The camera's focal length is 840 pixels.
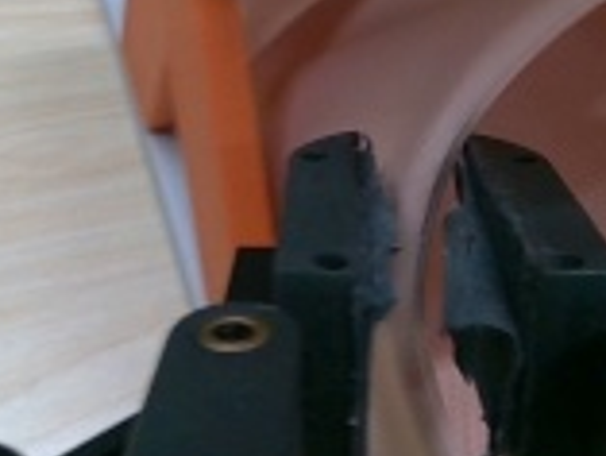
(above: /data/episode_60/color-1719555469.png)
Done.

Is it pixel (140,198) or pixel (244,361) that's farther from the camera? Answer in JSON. {"answer": "pixel (140,198)"}
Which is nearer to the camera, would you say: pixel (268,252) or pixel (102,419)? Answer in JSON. {"answer": "pixel (268,252)"}
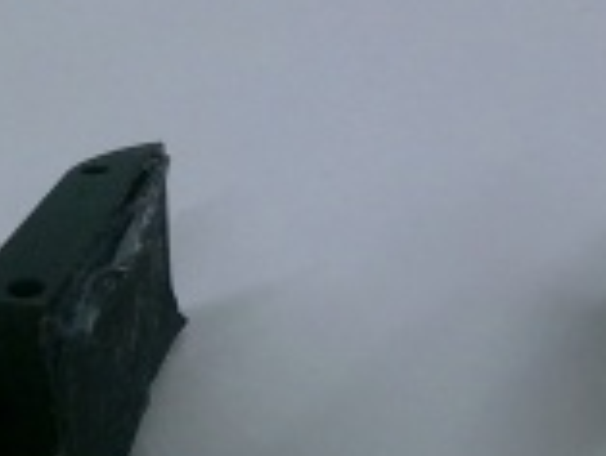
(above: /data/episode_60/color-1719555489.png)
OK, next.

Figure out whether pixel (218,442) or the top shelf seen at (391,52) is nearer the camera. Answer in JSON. {"answer": "pixel (218,442)"}
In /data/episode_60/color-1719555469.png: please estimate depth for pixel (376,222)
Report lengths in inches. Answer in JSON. {"answer_in": 3.7}
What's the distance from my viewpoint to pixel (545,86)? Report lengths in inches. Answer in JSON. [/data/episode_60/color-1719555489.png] {"answer_in": 5.4}
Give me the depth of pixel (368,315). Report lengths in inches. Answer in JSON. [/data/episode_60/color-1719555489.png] {"answer_in": 3.7}
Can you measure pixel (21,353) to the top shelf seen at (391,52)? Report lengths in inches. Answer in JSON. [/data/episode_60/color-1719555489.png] {"answer_in": 4.1}
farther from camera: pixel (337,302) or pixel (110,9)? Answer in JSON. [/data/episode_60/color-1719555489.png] {"answer": "pixel (110,9)"}
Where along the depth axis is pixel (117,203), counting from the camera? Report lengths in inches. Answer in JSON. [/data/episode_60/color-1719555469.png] {"answer_in": 8.2}
